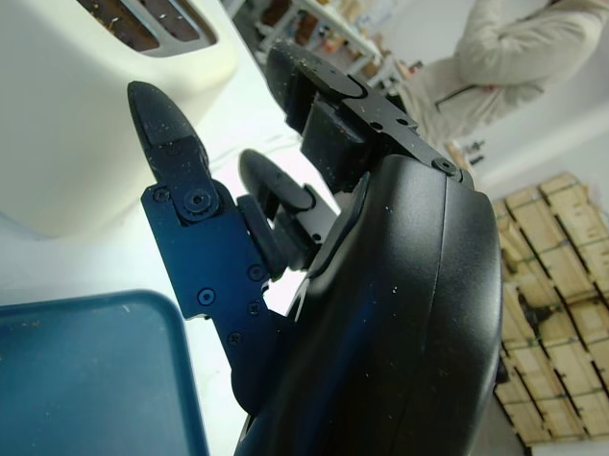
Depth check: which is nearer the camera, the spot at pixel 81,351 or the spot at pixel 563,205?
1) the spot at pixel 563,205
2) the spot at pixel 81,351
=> 2
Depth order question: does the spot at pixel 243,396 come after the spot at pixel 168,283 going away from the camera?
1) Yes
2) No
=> 2
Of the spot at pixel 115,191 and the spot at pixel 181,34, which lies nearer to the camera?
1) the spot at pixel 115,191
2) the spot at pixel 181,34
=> 2
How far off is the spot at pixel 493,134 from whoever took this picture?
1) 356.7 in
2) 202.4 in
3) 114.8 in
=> 3
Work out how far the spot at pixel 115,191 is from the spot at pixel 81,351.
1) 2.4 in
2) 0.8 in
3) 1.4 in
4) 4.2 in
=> 4
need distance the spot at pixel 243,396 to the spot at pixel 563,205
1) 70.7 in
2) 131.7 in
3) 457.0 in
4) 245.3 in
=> 2
